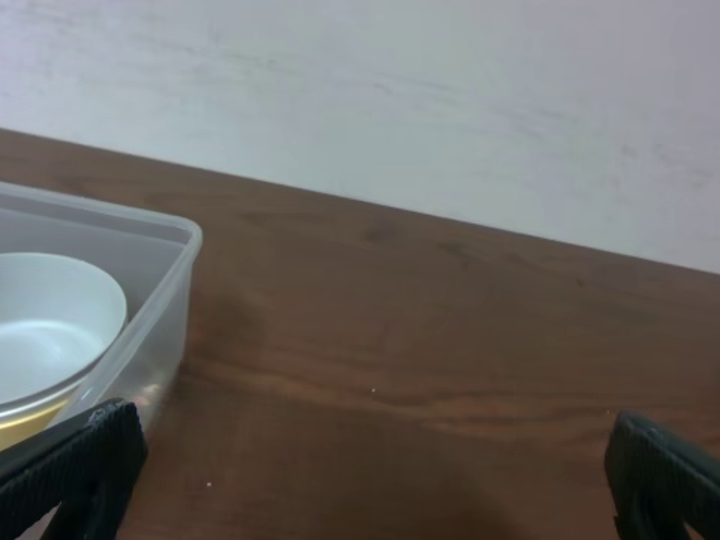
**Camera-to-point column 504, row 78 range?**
52.2 cm

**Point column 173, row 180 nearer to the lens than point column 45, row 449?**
No

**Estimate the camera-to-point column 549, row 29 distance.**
49.5 cm

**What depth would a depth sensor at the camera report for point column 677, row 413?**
37.5 cm

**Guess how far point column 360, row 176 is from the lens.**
58.9 cm

